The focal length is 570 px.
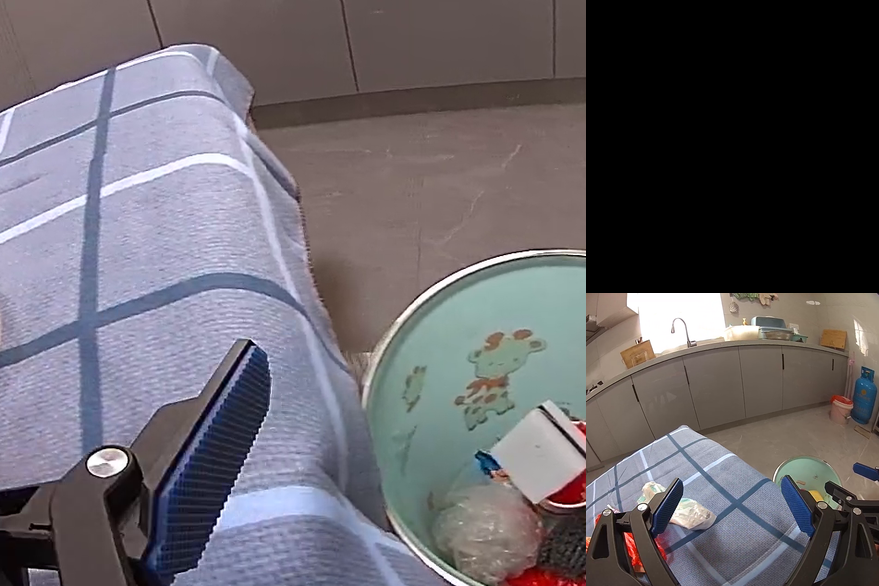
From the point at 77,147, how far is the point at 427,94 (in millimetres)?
957

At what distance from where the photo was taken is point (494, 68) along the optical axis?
105.8cm

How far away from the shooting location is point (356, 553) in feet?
0.549

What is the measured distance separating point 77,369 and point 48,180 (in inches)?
6.97

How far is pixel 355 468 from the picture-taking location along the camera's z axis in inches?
8.68

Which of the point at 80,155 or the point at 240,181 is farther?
the point at 80,155

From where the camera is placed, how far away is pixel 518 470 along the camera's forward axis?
0.354 metres

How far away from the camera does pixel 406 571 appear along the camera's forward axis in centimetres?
18.8

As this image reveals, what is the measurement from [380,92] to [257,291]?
1.049 m

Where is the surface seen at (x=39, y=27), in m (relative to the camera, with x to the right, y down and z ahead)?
(-0.667, -0.600, 1.203)

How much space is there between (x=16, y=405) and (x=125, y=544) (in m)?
0.180

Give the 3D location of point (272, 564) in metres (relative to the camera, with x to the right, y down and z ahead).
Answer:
(-0.010, 0.077, 0.150)

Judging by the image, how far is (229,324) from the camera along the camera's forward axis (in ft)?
0.734

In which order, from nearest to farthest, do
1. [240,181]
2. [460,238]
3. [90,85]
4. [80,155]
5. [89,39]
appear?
1. [240,181]
2. [80,155]
3. [90,85]
4. [460,238]
5. [89,39]

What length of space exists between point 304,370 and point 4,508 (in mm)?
148

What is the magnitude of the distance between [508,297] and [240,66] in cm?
100.6

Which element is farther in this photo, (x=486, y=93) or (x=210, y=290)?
(x=486, y=93)

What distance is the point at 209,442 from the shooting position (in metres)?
0.095

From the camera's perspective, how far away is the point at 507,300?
1.134ft

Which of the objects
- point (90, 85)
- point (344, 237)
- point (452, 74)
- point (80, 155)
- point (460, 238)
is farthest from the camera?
point (452, 74)

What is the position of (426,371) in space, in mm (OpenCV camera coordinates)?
(83, 51, 356)

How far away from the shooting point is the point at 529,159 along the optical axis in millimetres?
1014

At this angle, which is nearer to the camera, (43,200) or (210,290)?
(210,290)
